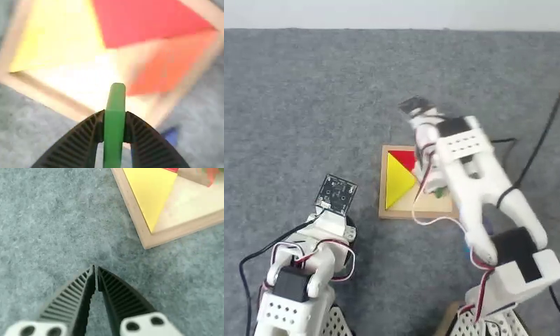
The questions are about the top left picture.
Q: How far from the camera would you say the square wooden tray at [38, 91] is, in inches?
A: 6 in
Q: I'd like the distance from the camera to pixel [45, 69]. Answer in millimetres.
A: 152 mm
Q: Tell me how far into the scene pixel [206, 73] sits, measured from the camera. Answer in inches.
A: 6 in
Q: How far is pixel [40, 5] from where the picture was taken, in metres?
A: 0.13 m
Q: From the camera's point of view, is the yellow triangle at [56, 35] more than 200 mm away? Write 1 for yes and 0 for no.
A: 0
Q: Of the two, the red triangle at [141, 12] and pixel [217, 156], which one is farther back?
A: pixel [217, 156]
